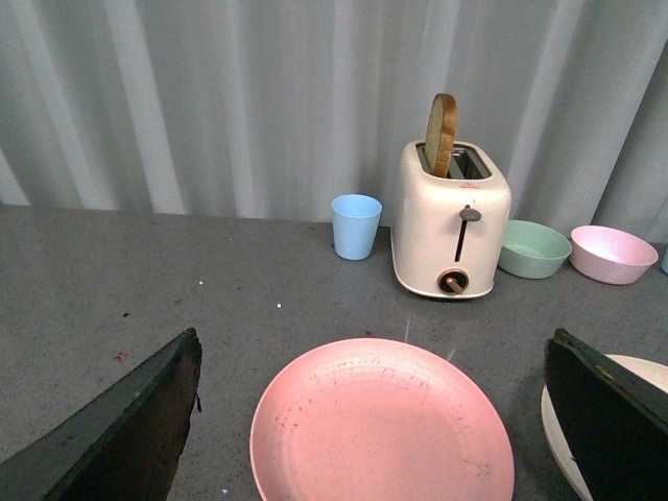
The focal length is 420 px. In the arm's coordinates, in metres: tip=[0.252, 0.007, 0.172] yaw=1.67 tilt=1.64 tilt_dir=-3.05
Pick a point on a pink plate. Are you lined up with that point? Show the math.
Pink plate: pixel (381, 423)
Going straight down, the gripper lands: below the picture
Error right in the picture ≈ 0.045 m
Error up in the picture ≈ 0.209 m
Picture right, in the arm's axes = (cos(yaw), sin(yaw)) = (cos(1.67), sin(1.67)) = (-0.099, 0.995)
Picture up, in the arm's axes = (-sin(yaw), cos(yaw)) = (-0.995, -0.099)
Move = error right × picture right + error up × picture up = 0.045 × (-0.099, 0.995) + 0.209 × (-0.995, -0.099) = (-0.212, 0.024) m
Goal = tip + move = (0.252, 0.007) + (-0.212, 0.024) = (0.040, 0.031) m
Distance to move = √((-0.212)² + 0.024²) = 0.213 m
Lined up (within 0.02 m)? 0.213 ≥ 0.02, so no
